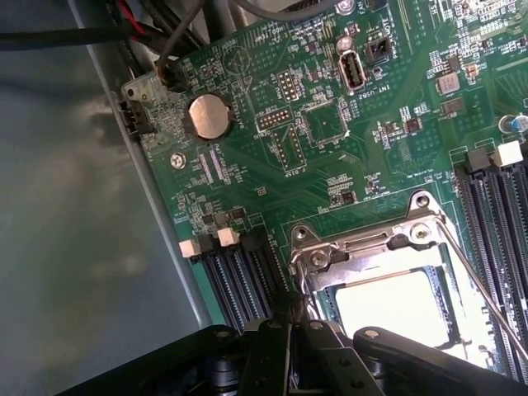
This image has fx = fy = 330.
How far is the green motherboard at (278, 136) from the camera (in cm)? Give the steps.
Real size ≈ 16.2 cm
Edge pixels: (142, 144), (498, 124)
Apparent size = √((498 − 142)² + (144 − 124)²) = 357 px
Distance from the camera = focal length × real size / apparent size = 330 × 16.2 / 357 = 15.0 cm
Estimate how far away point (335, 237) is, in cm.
15.4
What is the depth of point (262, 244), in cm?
16.0
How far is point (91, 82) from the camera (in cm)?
14.7
